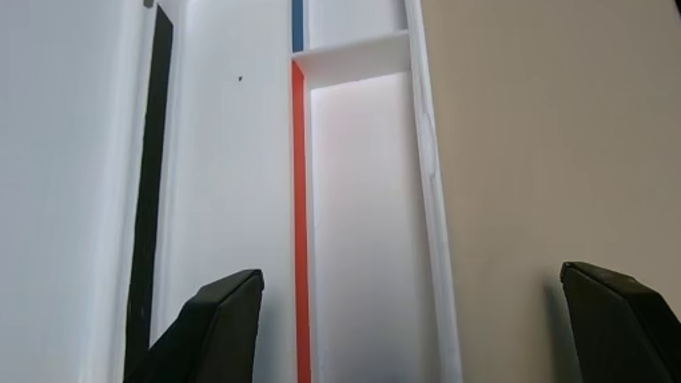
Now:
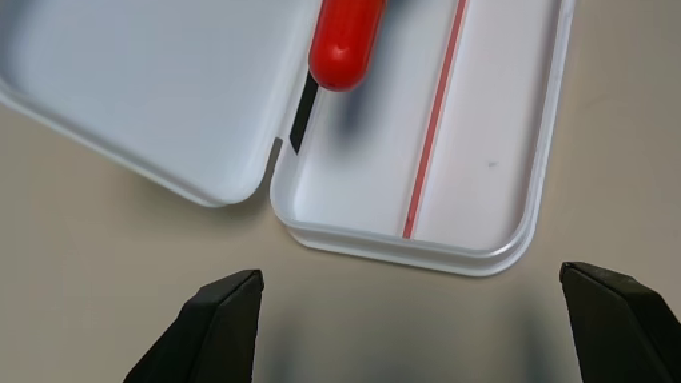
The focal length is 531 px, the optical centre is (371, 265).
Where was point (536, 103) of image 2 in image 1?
[426, 284]
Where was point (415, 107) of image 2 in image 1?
[278, 324]
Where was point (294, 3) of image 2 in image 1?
[85, 228]
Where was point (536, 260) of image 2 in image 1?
out of view
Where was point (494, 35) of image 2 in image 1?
[352, 199]
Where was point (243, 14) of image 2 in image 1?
[7, 283]
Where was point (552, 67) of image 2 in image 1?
[432, 231]
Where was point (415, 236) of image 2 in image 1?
out of view
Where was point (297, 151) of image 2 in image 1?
out of view
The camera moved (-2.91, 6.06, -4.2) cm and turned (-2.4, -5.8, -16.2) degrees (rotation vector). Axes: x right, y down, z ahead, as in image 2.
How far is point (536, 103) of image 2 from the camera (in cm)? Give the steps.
Same point in image 1: (426, 284)
Lens distortion: small
Without the rotation = (426, 284) rotated by (2.4, 5.8, 16.2) degrees = (476, 285)
Shift in y = 285 - 103 = 182 px
Pixels from centre = 285 - 265 = 20 px
Depth = (focal length * move down - pixels from centre * move ahead) / shift = (531 * 6.06 - 20 * (-4.2)) / 182 = (3217.86 - (-84)) / 182 = 3301.86 / 182 = 18.1 cm
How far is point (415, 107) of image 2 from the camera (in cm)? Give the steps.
Same point in image 1: (278, 324)
Lens distortion: small
Without the rotation = (278, 324) rotated by (2.4, 5.8, 16.2) degrees = (323, 281)
Shift in y = 281 - 107 = 174 px
Pixels from centre = 281 - 265 = 16 px
Depth = (focal length * move down - pixels from centre * move ahead) / shift = (531 * 6.06 - 16 * (-4.2)) / 174 = (3217.86 - (-67.2)) / 174 = 3285.06 / 174 = 18.9 cm
